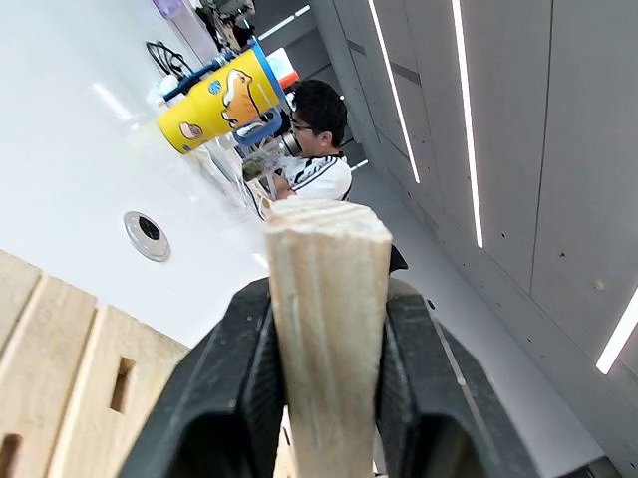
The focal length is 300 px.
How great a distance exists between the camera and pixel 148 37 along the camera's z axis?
2.212ft

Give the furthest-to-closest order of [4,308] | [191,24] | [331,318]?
[191,24] → [4,308] → [331,318]

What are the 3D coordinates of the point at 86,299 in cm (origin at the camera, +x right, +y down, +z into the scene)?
(-15.5, 2.5, 19.6)

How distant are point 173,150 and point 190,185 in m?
0.065

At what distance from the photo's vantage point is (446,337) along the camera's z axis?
61mm

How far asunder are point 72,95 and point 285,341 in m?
0.419

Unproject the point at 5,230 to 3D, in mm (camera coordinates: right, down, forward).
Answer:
(-205, -20, 191)

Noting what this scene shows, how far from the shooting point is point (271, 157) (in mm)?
805

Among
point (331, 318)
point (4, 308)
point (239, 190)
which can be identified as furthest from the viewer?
point (239, 190)

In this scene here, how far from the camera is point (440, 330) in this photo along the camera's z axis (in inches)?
2.48

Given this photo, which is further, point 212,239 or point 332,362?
point 212,239

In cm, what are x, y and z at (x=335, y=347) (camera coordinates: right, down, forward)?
(0.2, 1.9, 6.5)

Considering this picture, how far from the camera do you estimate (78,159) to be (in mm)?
286

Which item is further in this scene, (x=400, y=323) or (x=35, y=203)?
(x=35, y=203)

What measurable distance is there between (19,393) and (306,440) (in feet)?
0.508

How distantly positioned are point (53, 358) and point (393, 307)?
0.191 metres

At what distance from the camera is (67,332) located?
0.175m

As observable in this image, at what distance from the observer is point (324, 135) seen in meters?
1.140

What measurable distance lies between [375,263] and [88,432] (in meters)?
0.188

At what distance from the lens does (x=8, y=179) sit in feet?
0.687

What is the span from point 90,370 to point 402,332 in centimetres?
19.4

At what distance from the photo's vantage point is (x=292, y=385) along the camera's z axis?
6.9cm
